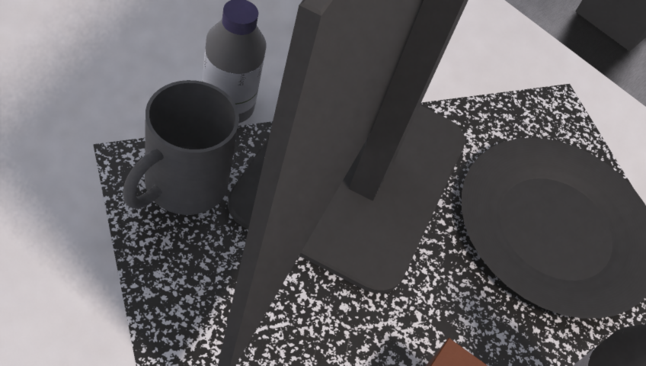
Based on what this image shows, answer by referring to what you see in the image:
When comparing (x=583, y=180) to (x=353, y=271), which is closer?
(x=353, y=271)

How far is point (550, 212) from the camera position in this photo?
2.445 ft

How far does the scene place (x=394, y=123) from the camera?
0.618 m

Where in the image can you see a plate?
(558, 226)

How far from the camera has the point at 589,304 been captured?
683 mm

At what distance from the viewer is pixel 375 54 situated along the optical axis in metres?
0.424

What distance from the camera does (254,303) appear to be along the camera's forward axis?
0.447 metres

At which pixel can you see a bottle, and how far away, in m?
(236,55), 0.664 m

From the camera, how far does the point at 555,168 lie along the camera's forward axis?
30.41 inches

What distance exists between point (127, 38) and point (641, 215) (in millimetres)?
539

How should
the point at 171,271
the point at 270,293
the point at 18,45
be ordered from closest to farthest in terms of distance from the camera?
the point at 270,293
the point at 171,271
the point at 18,45

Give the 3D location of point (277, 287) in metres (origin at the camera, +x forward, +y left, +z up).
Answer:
(0.536, 0.032, -0.073)

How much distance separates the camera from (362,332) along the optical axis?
639mm

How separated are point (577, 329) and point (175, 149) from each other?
1.257 feet

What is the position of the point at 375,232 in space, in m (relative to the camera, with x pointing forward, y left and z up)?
(0.685, -0.047, -0.044)

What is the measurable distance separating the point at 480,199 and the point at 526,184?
0.203ft

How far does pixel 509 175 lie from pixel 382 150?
6.78 inches

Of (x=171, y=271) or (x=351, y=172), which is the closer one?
(x=171, y=271)

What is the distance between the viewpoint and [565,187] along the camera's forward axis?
767 millimetres
